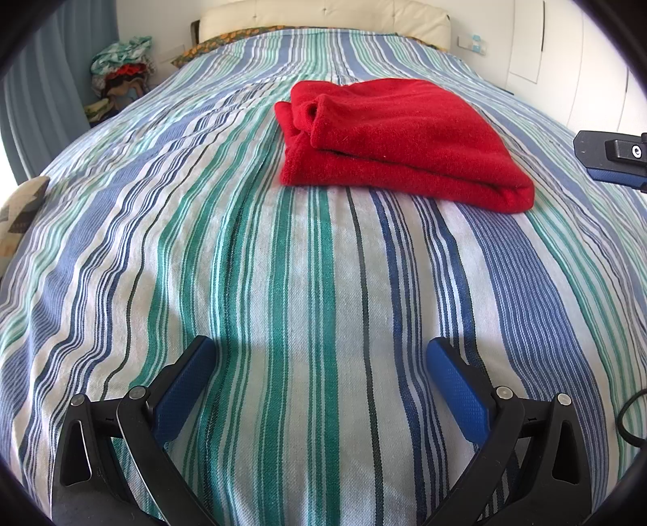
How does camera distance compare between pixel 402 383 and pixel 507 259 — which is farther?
pixel 507 259

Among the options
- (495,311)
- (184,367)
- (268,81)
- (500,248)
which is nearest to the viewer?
(184,367)

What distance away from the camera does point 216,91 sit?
460 millimetres

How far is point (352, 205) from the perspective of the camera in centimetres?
13.9

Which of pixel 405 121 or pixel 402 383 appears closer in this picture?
pixel 402 383

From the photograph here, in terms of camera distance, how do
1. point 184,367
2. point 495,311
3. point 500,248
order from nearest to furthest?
1. point 184,367
2. point 495,311
3. point 500,248

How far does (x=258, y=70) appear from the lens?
754mm

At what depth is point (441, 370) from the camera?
0.263 feet

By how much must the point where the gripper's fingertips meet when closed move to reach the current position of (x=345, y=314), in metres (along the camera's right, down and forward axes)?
(0.011, -0.016, -0.031)

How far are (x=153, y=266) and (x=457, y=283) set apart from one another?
0.522 ft

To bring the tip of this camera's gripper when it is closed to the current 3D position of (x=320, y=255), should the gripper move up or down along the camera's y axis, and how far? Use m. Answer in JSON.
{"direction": "up", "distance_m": 0.040}

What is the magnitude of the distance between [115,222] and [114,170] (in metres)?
0.146

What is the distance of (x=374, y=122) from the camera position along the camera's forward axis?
0.458 ft

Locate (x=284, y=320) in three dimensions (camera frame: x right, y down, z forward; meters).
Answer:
(-0.013, 0.021, 0.099)

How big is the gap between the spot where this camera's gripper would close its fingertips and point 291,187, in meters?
0.089

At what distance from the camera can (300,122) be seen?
0.152 meters

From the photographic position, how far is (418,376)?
0.085 m

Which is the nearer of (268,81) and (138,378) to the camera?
(138,378)

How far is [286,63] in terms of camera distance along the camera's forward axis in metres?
0.823

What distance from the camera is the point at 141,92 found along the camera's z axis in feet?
4.017

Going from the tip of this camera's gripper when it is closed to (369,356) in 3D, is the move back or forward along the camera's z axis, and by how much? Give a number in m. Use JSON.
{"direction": "back", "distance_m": 0.041}

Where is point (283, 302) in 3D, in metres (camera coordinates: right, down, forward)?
(-0.014, 0.015, 0.103)

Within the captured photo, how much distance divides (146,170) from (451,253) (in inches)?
10.46

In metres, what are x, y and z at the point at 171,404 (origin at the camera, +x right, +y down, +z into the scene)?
(-0.047, 0.044, 0.061)

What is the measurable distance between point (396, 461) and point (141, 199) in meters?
0.228

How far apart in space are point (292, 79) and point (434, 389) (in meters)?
0.595

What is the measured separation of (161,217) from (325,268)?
0.117 meters
